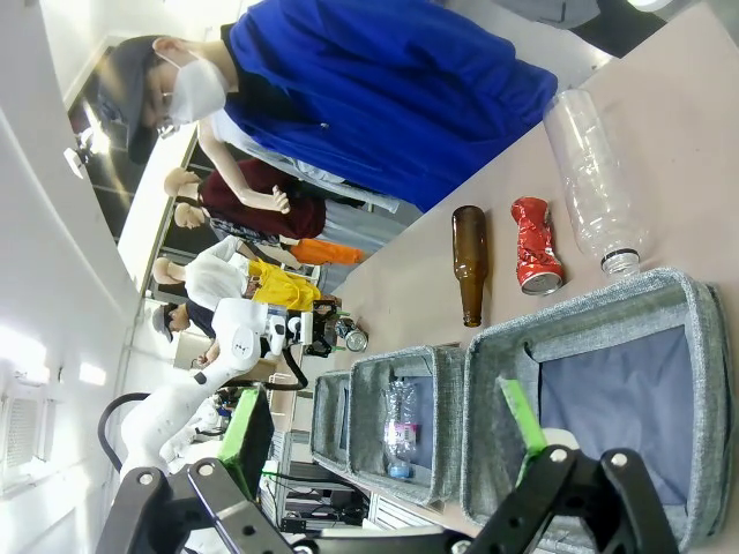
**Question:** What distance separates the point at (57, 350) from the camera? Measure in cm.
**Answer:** 262.7 cm.

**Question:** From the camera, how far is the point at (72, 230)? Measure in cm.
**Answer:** 268.5 cm.

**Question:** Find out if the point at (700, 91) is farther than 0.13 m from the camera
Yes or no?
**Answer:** Yes.

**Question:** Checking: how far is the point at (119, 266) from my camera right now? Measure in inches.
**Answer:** 157.6 in.

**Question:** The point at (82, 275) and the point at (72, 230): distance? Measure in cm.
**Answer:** 51.9 cm.

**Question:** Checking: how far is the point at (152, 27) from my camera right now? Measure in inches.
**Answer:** 117.3 in.

